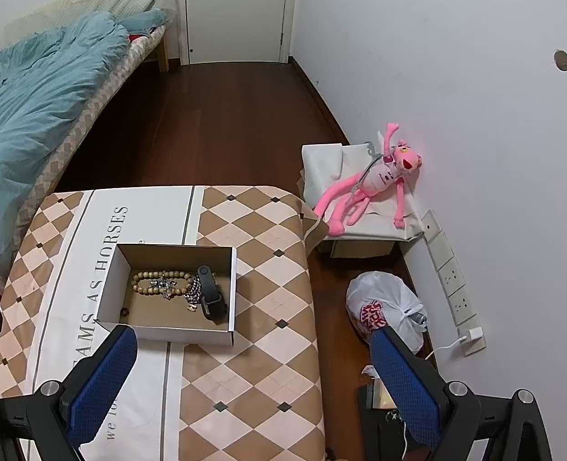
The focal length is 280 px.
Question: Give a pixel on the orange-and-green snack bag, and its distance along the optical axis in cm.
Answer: The camera can't see the orange-and-green snack bag from here.

Question: Find the open white cardboard box and give the pixel.
Answer: x=163, y=333

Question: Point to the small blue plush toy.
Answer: I don't see any small blue plush toy in this image.

Question: At what distance from the camera does the patterned tablecloth at x=255, y=370 appear? Use a full sentence.
Answer: The photo places the patterned tablecloth at x=255, y=370 at a depth of 34.5 cm.

Question: Which is further off, the spot at pixel x=180, y=61 or the spot at pixel x=141, y=381? Use a full sentence.
Answer: Comparing the spot at pixel x=141, y=381 and the spot at pixel x=180, y=61, the more distant object is the spot at pixel x=180, y=61.

Question: Locate the black wristband with one point.
Answer: x=211, y=297

Question: The spot at pixel x=361, y=173 further away than the spot at pixel x=342, y=403?
Answer: yes

